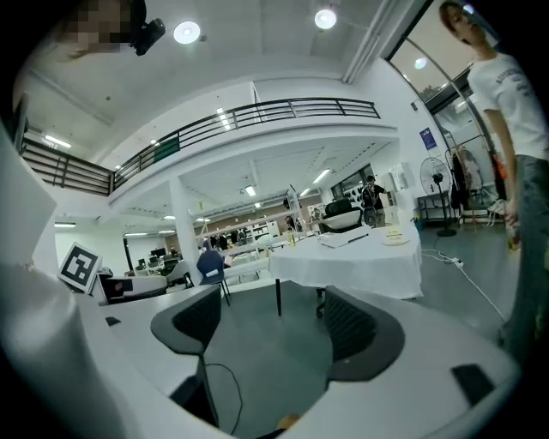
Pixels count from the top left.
**Question:** Is the camera more than 41 centimeters away from the office chair @ (344, 220)?
1) Yes
2) No
**Answer:** 1

**Question:** Of the two, the point at (308, 195) and the point at (273, 167), which is closest to the camera?
1) the point at (273, 167)
2) the point at (308, 195)
**Answer:** 1

**Question:** how far behind the point at (261, 316), depth-wise, is the point at (194, 179)?
1) 156 centimeters
2) 86 centimeters
3) 284 centimeters
4) 47 centimeters
**Answer:** 1

